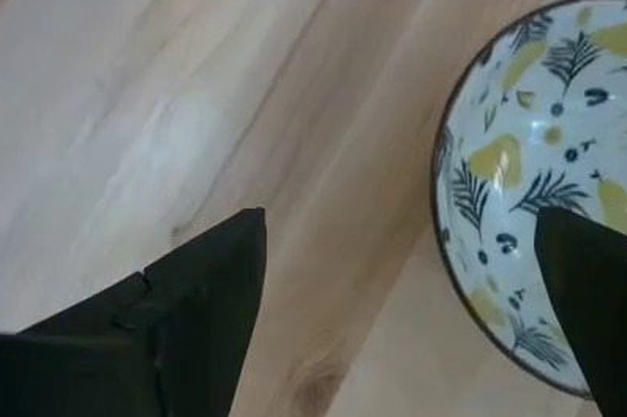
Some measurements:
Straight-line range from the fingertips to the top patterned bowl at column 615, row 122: 0.123 meters.
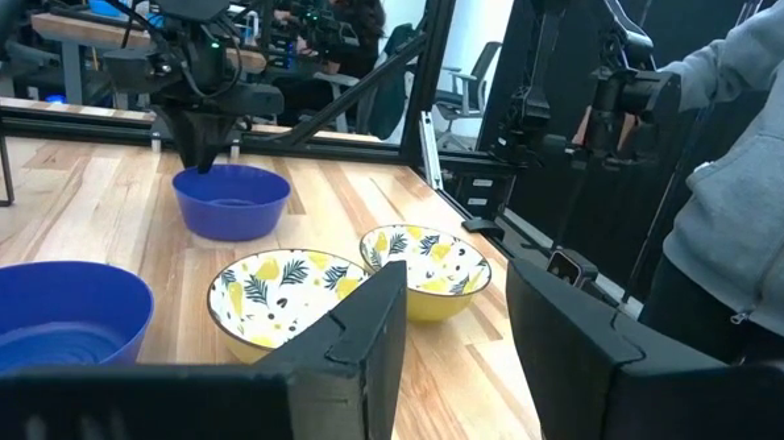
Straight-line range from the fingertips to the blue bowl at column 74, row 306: 0.309 meters.
